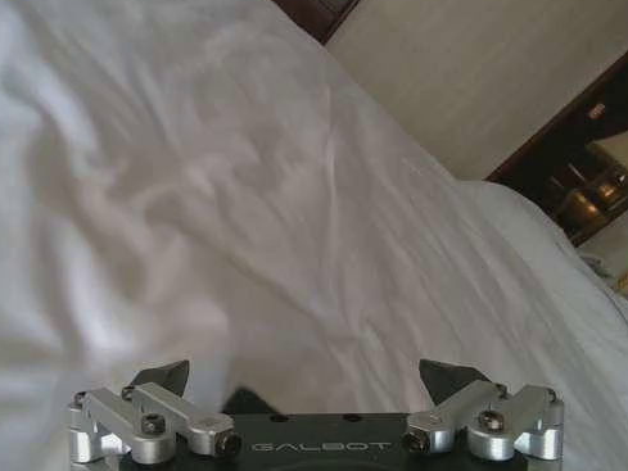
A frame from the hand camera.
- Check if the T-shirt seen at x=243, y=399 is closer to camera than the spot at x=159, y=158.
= Yes.
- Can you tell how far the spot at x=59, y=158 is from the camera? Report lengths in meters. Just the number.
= 0.285
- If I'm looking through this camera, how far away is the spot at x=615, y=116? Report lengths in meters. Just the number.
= 3.421
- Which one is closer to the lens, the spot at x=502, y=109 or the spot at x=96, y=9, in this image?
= spot at x=96, y=9
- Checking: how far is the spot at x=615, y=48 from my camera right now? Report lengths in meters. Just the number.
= 3.430
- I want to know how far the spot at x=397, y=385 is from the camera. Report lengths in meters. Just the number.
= 0.389
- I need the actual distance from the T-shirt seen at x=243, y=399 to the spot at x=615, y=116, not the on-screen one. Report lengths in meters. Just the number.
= 3.842
